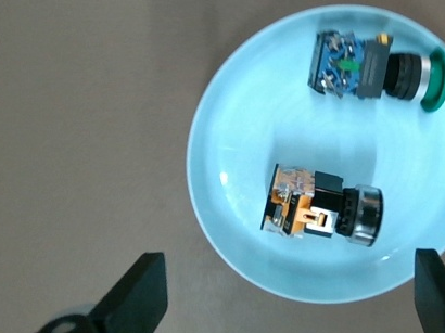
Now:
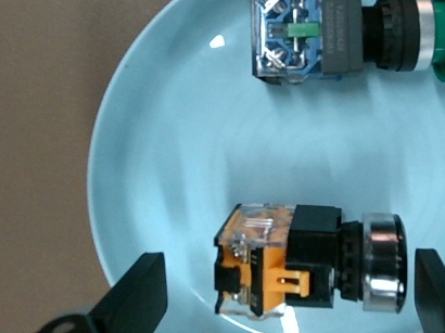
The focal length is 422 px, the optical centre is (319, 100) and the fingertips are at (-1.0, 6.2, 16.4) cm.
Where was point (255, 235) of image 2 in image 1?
[293, 186]
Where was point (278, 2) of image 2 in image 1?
[337, 45]
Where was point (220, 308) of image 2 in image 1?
[263, 226]
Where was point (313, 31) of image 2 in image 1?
[355, 67]
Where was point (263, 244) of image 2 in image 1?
[300, 193]
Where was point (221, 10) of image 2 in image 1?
[292, 33]
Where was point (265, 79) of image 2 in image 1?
[314, 88]
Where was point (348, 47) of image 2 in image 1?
[375, 82]
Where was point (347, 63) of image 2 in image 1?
[372, 92]
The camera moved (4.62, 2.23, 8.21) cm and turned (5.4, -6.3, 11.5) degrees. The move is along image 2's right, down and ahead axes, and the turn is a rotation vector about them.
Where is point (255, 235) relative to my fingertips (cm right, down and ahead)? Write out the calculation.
Same point in image 1: (293, 186)
Lens distortion: small
Corrected for the turn = (293, 186) rotated by (-5.4, 6.3, -11.5) degrees = (361, 227)
Shift in x = 361 - 255 = 106 px
Pixels from centre = 361 - 319 = 42 px
Depth = (focal length × move right - pixels from centre × move ahead) / shift = (422 × 4.62 - 42 × 8.21) / 106 = (1949.64 - 344.82) / 106 = 1604.82 / 106 = 15.1 cm
Right of the camera = (x - centre x) × depth / focal length = (255 - 319) × 15.1 / 422 = -2.3 cm
Down from the camera = (y - centre y) × depth / focal length = (235 - 100) × 15.1 / 422 = 4.8 cm
Offset = (right, down, depth) - fingertips = (-2.3, 4.8, 15.1) - (-1.0, 6.2, 16.4) = (-1.3, -1.4, -1.3) cm
Would closing now pinch that exact spot? maybe
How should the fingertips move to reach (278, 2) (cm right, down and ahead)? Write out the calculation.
Same point in image 1: (337, 45)
Lens distortion: small
Corrected for the turn = (337, 45) rotated by (-5.4, 6.3, -11.5) degrees = (376, 77)
Shift in x = 376 - 278 = 98 px
Pixels from centre = 376 - 319 = 57 px
Depth = (focal length × move right - pixels from centre × move ahead) / shift = (422 × 4.62 - 57 × 8.21) / 98 = (1949.64 - 467.97) / 98 = 1481.67 / 98 = 15.1 cm
Right of the camera = (x - centre x) × depth / focal length = (278 - 319) × 15.1 / 422 = -1.5 cm
Down from the camera = (y - centre y) × depth / focal length = (2 - 100) × 15.1 / 422 = -3.5 cm
Offset = (right, down, depth) - fingertips = (-1.5, -3.5, 15.1) - (-1.0, 6.2, 16.4) = (-0.5, -9.7, -1.3) cm
Would closing now pinch that exact spot? no
